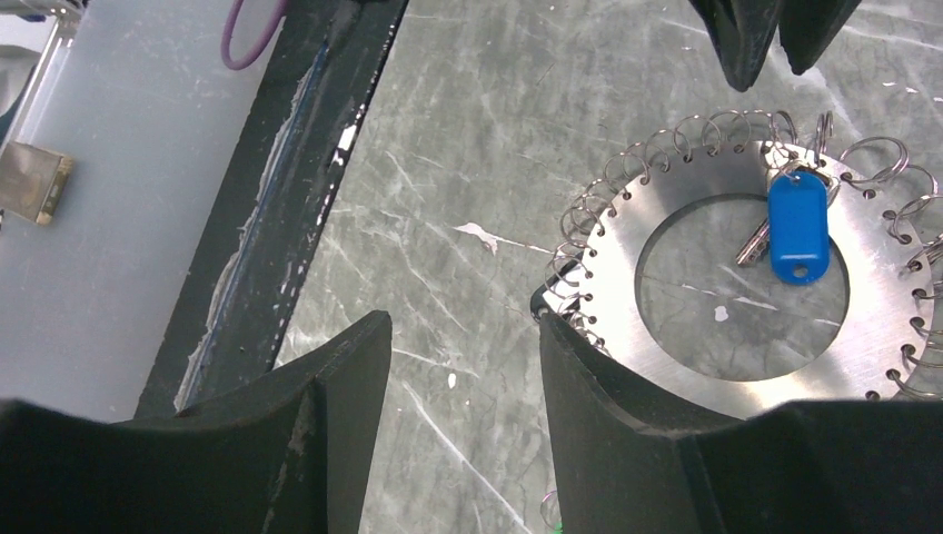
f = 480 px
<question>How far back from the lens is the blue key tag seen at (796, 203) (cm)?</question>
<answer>Seen from the camera, the blue key tag seen at (796, 203) lies at a depth of 20.8 centimeters.</answer>
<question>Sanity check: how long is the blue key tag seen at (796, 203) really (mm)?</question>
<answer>At full length, the blue key tag seen at (796, 203) measures close to 49 millimeters.</answer>
